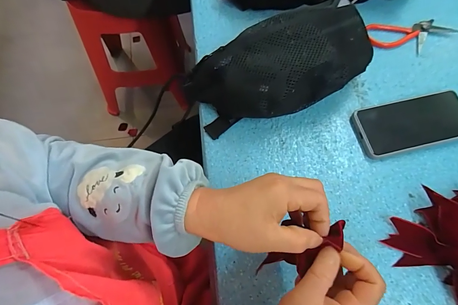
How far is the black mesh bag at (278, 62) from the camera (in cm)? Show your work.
Edge pixels: (188, 98), (359, 13)
True span ≈ 26.0 cm
Span in pixels = √((359 − 188)² + (98 − 13)²) = 191 px
Focal length ≈ 290 px
Distance = focal length × true span / span in pixels = 290 × 26.0 / 191 = 39.5 cm
